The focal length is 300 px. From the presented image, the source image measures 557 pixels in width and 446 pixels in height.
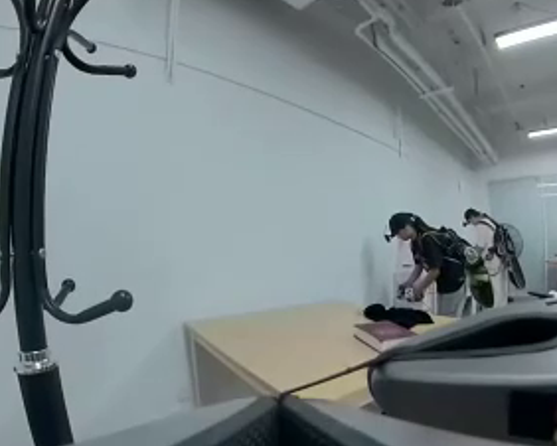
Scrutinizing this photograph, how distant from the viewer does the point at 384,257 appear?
2.788 m

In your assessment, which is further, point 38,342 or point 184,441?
point 38,342

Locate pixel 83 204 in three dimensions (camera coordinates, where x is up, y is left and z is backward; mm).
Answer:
(93, 819, -1128)

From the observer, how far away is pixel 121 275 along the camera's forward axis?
1202 millimetres

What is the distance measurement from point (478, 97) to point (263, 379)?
225.93 inches

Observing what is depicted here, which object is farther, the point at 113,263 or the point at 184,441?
the point at 113,263

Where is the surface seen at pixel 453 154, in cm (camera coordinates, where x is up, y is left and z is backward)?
(123.2, -304.0, -480.1)

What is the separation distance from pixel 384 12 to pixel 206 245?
2238mm

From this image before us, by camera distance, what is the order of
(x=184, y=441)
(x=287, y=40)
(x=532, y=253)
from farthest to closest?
(x=532, y=253)
(x=287, y=40)
(x=184, y=441)

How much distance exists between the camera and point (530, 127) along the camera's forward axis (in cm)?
449.3

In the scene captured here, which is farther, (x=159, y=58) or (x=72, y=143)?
(x=159, y=58)

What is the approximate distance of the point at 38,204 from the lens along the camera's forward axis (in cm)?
27.1

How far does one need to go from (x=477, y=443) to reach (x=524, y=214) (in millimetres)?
6750

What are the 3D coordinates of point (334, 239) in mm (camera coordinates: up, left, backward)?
(-126, -435, -2277)

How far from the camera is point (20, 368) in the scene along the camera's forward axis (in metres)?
0.241

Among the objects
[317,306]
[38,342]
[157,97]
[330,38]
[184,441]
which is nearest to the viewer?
[184,441]

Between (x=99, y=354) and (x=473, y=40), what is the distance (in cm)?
507.0

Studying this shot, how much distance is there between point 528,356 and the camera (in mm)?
83

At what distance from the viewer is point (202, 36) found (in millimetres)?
1619

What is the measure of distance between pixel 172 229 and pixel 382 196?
6.990 ft

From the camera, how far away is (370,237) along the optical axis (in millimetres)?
2635

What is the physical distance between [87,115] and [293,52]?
63.20 inches

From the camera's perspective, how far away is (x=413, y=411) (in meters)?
0.099
